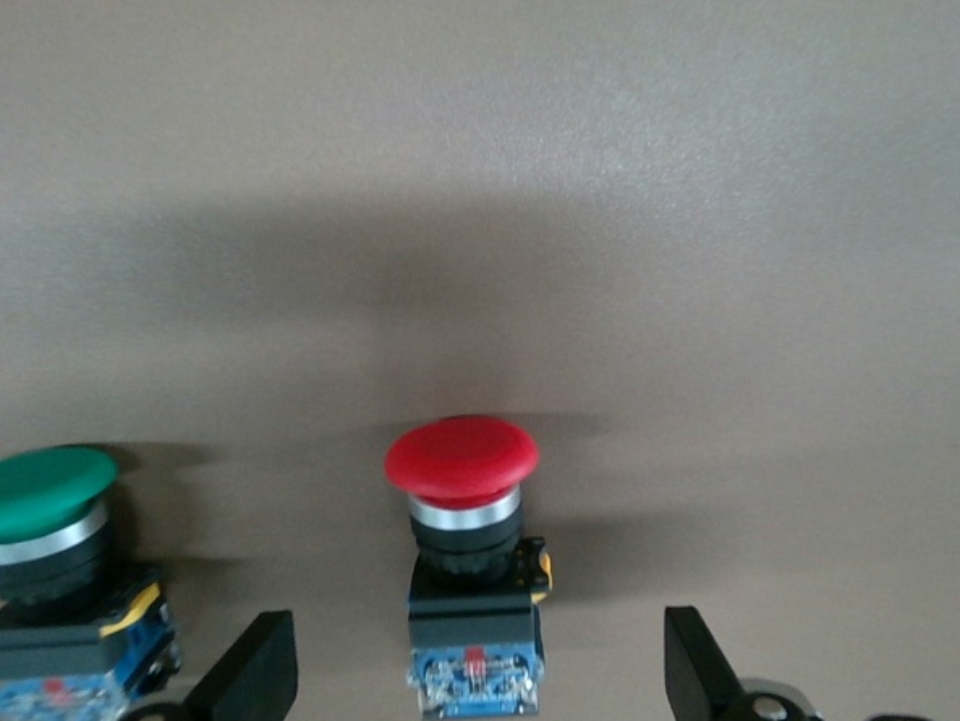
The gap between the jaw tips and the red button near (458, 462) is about 42 millimeters.
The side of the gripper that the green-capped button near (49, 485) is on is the left.
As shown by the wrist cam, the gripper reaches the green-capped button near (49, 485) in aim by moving up.
